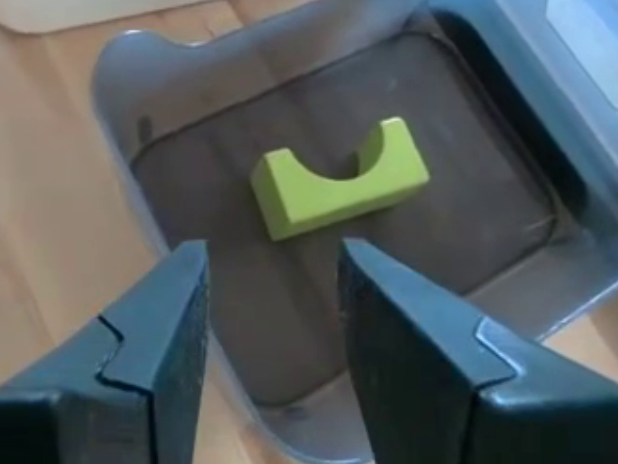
Is there more horizontal room between the grey bin at (x=586, y=140) and the left edge of the photo than between it and the right edge?
Answer: yes
With sorted(objs, key=lambda o: -o.x), would the grey bin at (x=586, y=140) appear before or after a detection at the image's centre column?
Answer: before
